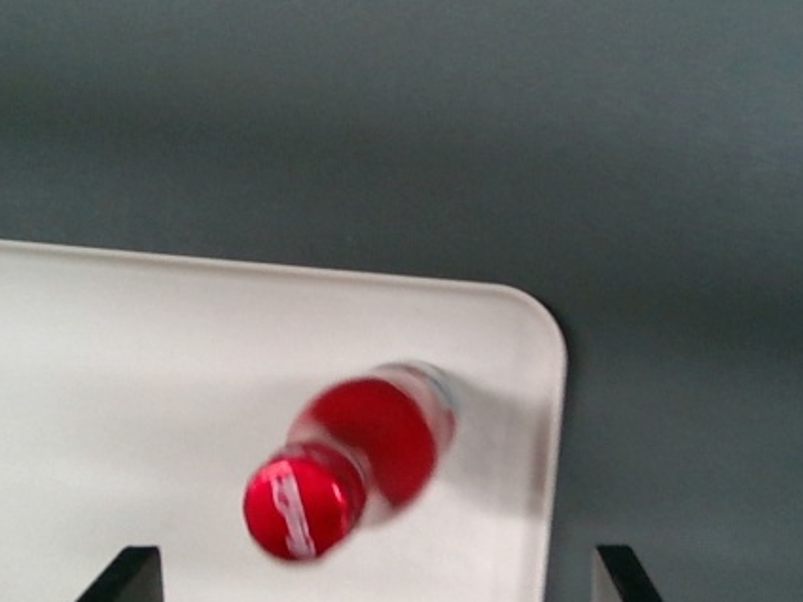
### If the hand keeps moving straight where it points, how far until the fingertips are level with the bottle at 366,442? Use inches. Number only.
2.8

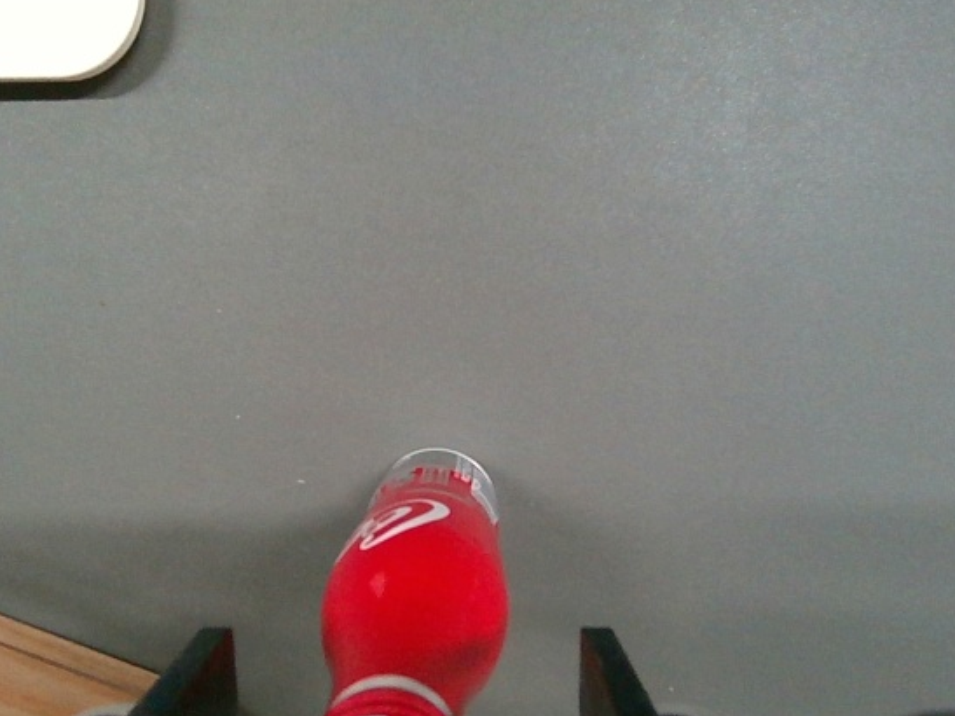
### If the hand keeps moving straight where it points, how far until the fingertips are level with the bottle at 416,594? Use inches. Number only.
0.6

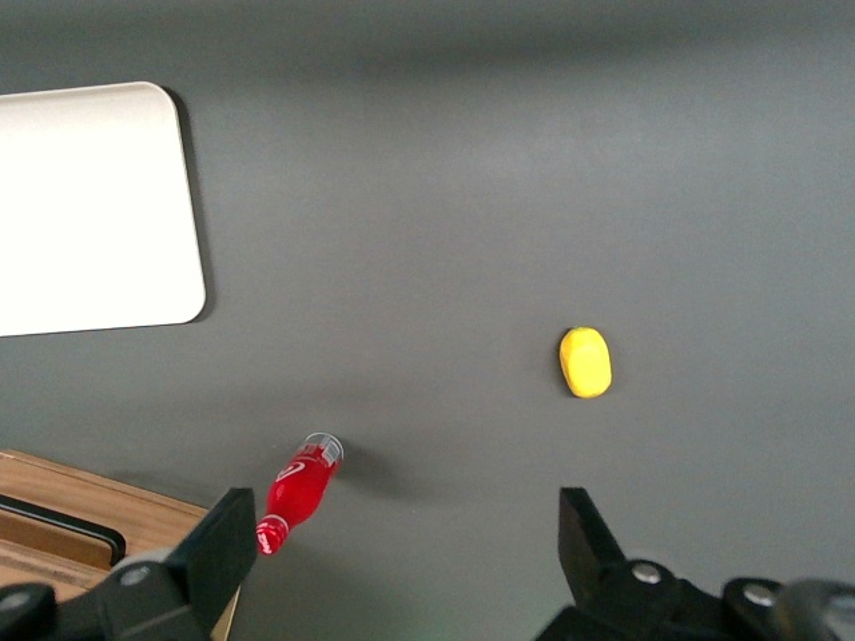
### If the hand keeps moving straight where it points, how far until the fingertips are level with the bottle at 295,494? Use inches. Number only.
13.4

